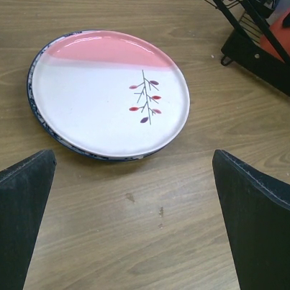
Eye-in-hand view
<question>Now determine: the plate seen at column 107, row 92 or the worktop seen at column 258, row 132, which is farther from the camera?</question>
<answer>Looks like the worktop.</answer>
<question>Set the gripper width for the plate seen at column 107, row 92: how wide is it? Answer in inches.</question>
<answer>Just about 8.3 in.</answer>
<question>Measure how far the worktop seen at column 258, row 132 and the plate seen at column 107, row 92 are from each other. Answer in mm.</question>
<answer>Estimated: 266 mm.</answer>
